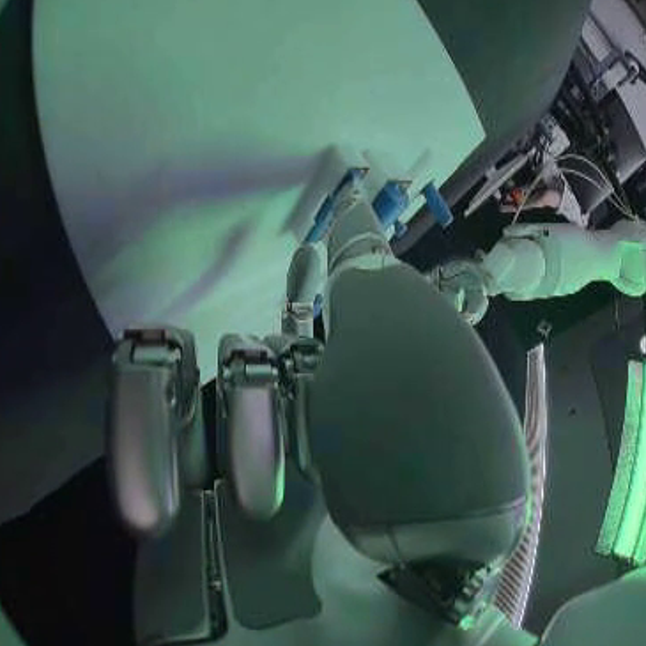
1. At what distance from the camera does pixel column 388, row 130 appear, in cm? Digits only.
12
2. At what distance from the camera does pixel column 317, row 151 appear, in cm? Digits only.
10
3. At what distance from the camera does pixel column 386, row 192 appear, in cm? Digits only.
13
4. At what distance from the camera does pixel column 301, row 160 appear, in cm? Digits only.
10
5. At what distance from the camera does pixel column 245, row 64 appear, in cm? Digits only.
5
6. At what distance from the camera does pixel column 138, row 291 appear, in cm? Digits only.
9
